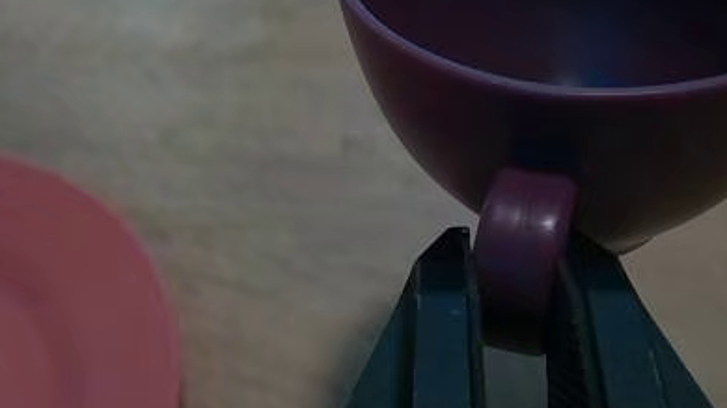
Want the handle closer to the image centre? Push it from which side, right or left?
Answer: right
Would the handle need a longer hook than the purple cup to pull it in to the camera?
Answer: no
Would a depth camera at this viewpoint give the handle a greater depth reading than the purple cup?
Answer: no
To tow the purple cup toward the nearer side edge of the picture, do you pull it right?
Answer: yes
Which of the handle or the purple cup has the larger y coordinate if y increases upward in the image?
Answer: the purple cup
